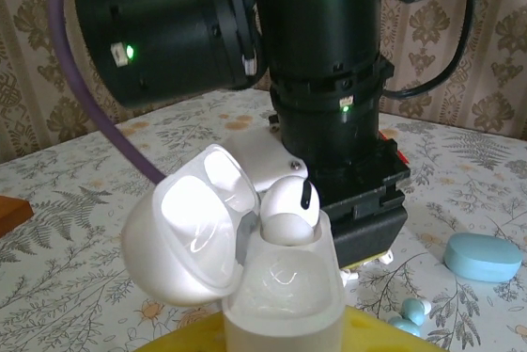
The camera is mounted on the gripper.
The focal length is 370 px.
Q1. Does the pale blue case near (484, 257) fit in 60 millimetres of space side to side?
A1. Yes.

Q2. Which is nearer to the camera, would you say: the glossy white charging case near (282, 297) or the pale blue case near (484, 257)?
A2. glossy white charging case

